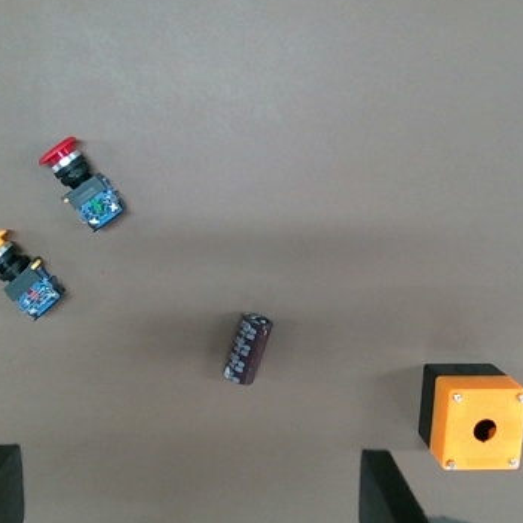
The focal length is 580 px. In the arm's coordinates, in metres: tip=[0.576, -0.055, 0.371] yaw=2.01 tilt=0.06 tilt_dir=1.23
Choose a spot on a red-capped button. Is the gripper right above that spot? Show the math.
Red-capped button: at (67, 146)
Where the gripper would land: (202, 256)
Offset right in the picture ≈ -0.113 m
Offset up in the picture ≈ 0.100 m
Picture right, in the arm's axes = (cos(yaw), sin(yaw)) = (cos(2.01), sin(2.01)) = (-0.425, 0.905)
Picture up, in the arm's axes = (-sin(yaw), cos(yaw)) = (-0.905, -0.425)
Move = offset right × picture right + offset up × picture up = -0.113 × (-0.425, 0.905) + 0.100 × (-0.905, -0.425) = (-0.042, -0.145) m
Target = tip + move = (0.576, -0.055) + (-0.042, -0.145) = (0.534, -0.200) m
Length of the move = √((-0.042)² + (-0.145)²) = 0.151 m
Lined up (within 0.02 m)? 0.151 ≥ 0.02, so no
